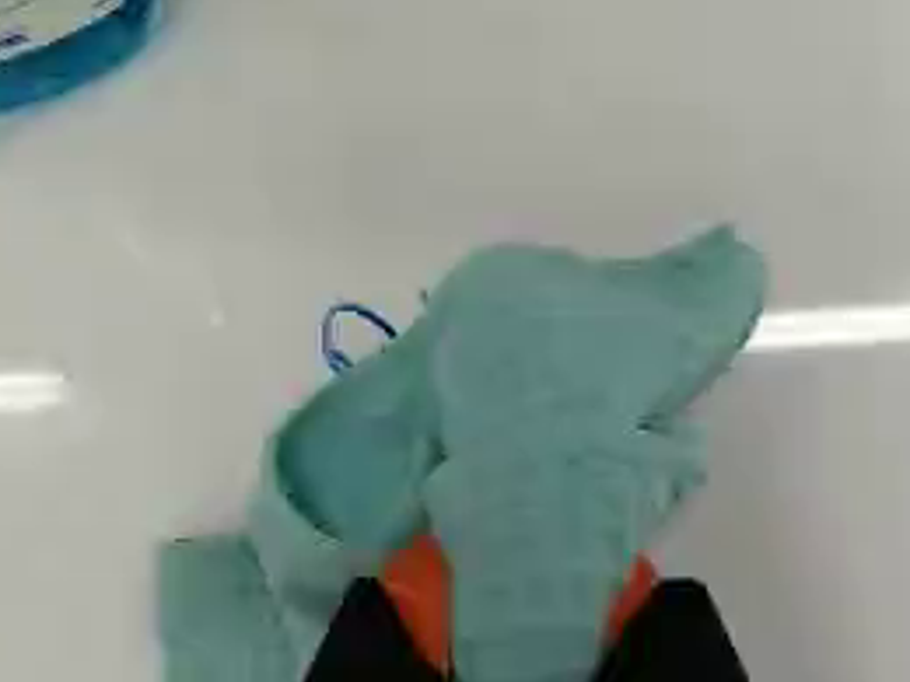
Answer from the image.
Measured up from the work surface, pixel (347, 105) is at 0.000m.
